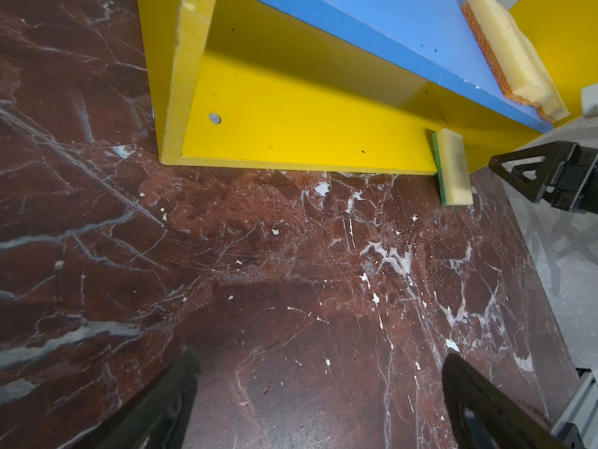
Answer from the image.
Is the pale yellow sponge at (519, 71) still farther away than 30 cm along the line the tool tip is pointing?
no

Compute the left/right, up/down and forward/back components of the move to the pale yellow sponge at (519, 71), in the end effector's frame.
8 in right, then 4 in up, then 9 in forward

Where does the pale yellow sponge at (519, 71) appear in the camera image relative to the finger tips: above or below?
above

